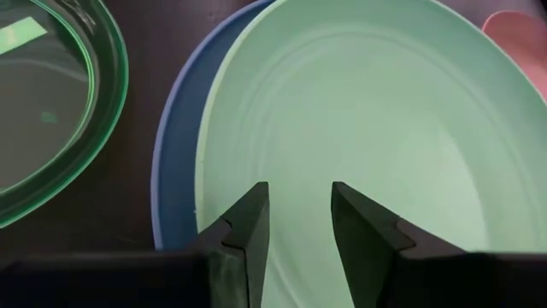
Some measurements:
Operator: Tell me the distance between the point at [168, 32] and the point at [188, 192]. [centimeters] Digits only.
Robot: 10.8
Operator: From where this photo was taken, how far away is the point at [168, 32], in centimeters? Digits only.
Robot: 17.1
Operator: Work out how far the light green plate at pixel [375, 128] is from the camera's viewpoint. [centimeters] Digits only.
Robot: 18.8
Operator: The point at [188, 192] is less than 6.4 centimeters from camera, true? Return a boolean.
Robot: False
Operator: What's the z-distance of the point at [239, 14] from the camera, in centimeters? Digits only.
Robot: 16.0
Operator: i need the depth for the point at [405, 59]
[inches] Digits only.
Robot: 7.8
